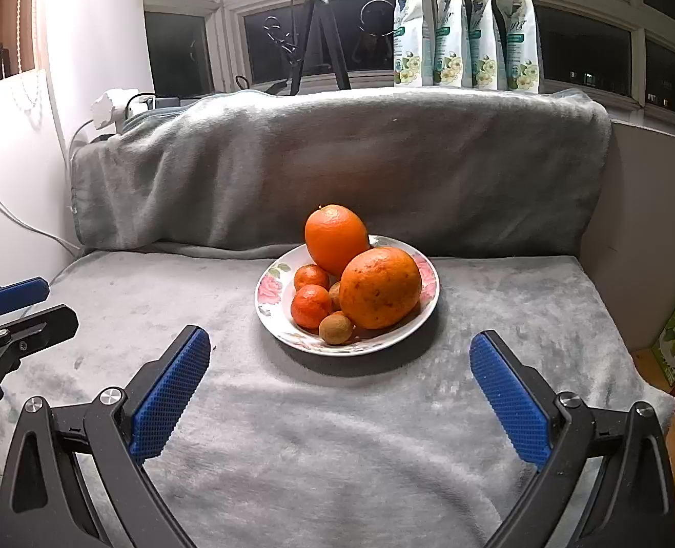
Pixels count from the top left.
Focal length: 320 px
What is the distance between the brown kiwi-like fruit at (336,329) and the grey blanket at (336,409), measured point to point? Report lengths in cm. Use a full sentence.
As the crow flies, the brown kiwi-like fruit at (336,329) to the grey blanket at (336,409) is 6.5 centimetres.

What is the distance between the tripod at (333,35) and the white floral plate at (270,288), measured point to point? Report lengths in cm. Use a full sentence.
As the crow flies, the tripod at (333,35) to the white floral plate at (270,288) is 32.7 centimetres.

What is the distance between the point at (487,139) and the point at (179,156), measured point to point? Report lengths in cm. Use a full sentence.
As the crow flies, the point at (487,139) to the point at (179,156) is 36.8 centimetres.

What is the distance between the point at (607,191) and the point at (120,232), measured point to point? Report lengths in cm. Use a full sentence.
As the crow flies, the point at (607,191) to the point at (120,232) is 72.8 centimetres.

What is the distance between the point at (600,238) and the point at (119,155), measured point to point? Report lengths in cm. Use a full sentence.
As the crow flies, the point at (600,238) to the point at (119,155) is 69.3 centimetres.

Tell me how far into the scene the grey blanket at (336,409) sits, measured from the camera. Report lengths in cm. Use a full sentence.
The estimated depth of the grey blanket at (336,409) from the camera is 22.6 centimetres.

